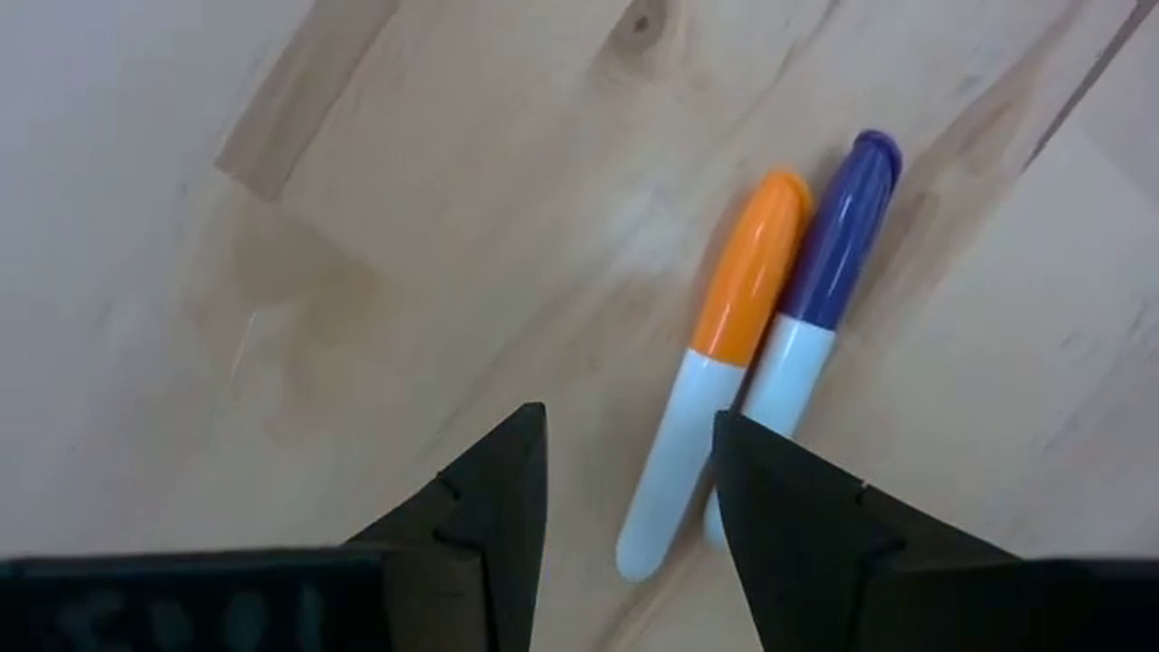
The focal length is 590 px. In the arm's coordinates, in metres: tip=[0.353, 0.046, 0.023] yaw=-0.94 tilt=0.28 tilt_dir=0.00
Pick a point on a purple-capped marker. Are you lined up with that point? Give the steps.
Purple-capped marker: pixel (817, 288)
Going straight down, the gripper lands at: (622, 414)
Error right in the picture ≈ 0.034 m
Error up in the picture ≈ 0.026 m
Picture right, in the arm's axes = (cos(yaw), sin(yaw)) = (cos(-0.94), sin(-0.94)) = (0.590, -0.808)
Picture up, in the arm's axes = (-sin(yaw), cos(yaw)) = (0.808, 0.590)
Move = error right × picture right + error up × picture up = 0.034 × (0.590, -0.808) + 0.026 × (0.808, 0.590) = (0.041, -0.012) m
Target = tip + move = (0.353, 0.046) + (0.041, -0.012) = (0.394, 0.034) m
Distance to move = √(0.041² + (-0.012)²) = 0.043 m
Lined up (within 0.02 m)? 0.043 ≥ 0.02, so no
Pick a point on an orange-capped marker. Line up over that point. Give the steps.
Orange-capped marker: pixel (714, 370)
Going straight down, the gripper lands at: (622, 414)
Error right in the picture ≈ 0.015 m
Error up in the picture ≈ 0.010 m
Picture right, in the arm's axes = (cos(yaw), sin(yaw)) = (cos(-0.94), sin(-0.94)) = (0.590, -0.808)
Picture up, in the arm's axes = (-sin(yaw), cos(yaw)) = (0.808, 0.590)
Move = error right × picture right + error up × picture up = 0.015 × (0.590, -0.808) + 0.010 × (0.808, 0.590) = (0.017, -0.006) m
Target = tip + move = (0.353, 0.046) + (0.017, -0.006) = (0.370, 0.040) m
Distance to move = √(0.017² + (-0.006)²) = 0.018 m
Lined up already (within 0.02 m)? 0.018 < 0.02, so yes
